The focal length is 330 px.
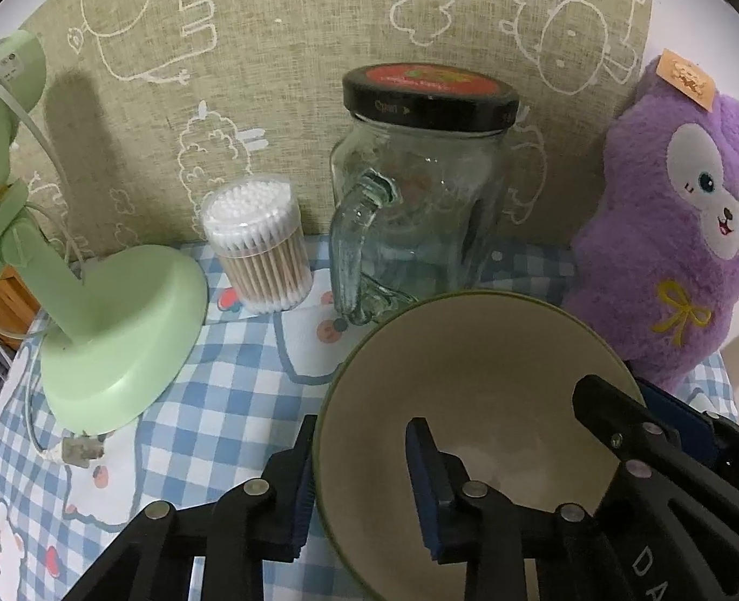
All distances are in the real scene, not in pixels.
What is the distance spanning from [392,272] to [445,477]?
0.097 meters

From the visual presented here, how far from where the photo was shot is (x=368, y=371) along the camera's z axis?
115 millimetres

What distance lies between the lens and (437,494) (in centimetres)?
7.0

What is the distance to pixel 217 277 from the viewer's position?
23.4 centimetres

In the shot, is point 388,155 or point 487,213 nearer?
point 388,155

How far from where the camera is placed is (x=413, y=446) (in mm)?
95

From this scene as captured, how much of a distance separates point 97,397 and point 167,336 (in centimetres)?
6.5

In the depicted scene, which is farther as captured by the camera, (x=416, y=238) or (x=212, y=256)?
(x=212, y=256)

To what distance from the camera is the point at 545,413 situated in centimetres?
13.1

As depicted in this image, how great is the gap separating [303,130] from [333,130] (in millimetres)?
20

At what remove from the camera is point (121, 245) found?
0.264 meters

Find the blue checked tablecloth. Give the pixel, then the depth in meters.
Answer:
(229, 394), 0.173 meters

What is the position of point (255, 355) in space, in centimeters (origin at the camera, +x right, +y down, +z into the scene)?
(-6.9, 3.2, 18.9)

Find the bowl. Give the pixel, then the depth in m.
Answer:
(478, 373), 0.139 m

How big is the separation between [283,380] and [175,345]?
3.07 inches

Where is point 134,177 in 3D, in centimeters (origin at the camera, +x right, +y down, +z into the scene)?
(-19.1, -10.8, 21.0)

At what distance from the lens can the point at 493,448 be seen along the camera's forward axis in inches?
5.31

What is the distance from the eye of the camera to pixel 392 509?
0.342ft

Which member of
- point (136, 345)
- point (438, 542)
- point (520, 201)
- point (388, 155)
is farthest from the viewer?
point (520, 201)
